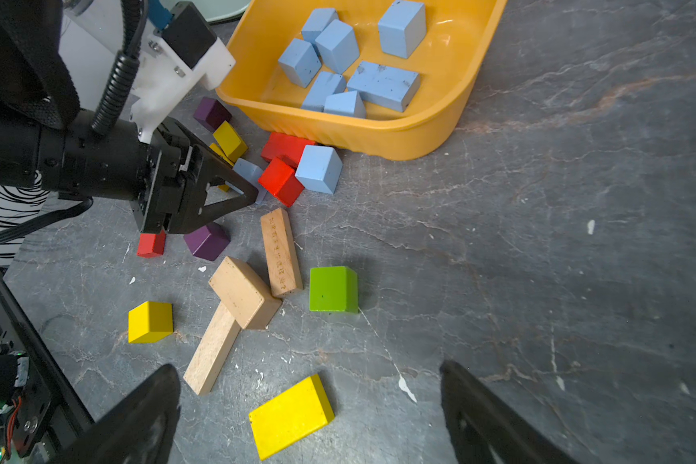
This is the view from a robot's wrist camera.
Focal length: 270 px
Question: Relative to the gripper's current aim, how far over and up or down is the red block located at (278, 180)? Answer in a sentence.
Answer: To point right at the red block located at (278, 180), I need to shift 1.2 inches to the left and 0.3 inches up.

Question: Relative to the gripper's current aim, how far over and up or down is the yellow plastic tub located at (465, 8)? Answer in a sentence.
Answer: To point right at the yellow plastic tub located at (465, 8), I need to shift 5.2 inches to the right and 5.4 inches up.

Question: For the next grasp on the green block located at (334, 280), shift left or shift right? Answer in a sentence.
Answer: To line up with the green block located at (334, 280), the gripper must shift right.

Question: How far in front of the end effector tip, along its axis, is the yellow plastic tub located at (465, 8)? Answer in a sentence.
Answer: The axial distance from the jaws to the yellow plastic tub located at (465, 8) is 8.6 inches.

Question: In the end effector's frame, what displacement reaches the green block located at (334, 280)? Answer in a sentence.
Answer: Move the gripper 0.7 inches to the right, 1.4 inches down and 3.8 inches forward.

